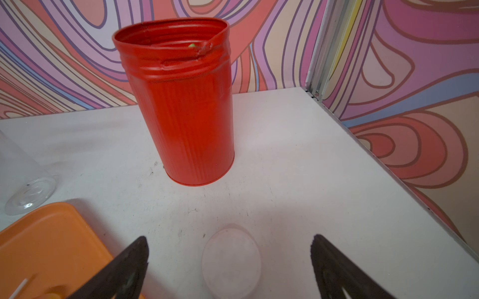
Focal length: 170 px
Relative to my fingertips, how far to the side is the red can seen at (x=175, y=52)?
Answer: Left: 0.042 meters
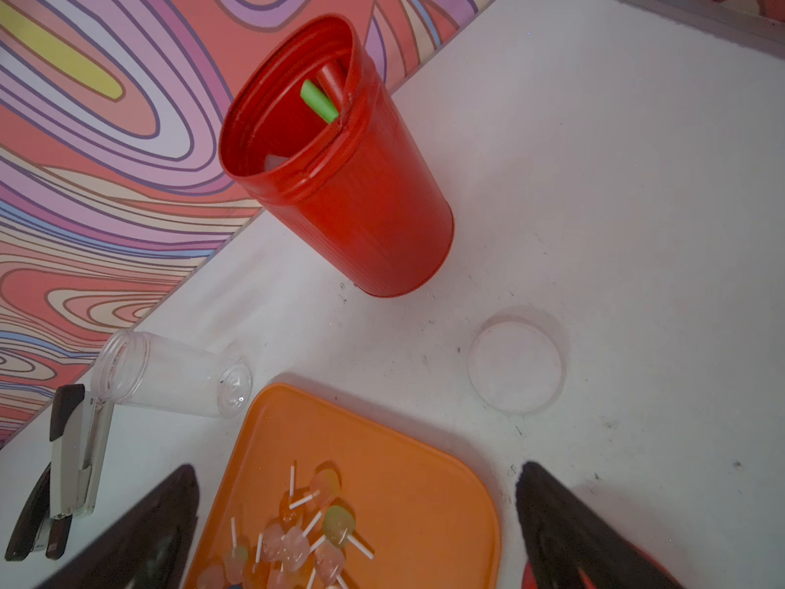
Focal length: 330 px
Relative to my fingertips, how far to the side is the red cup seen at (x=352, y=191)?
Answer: Left: 0.007 meters
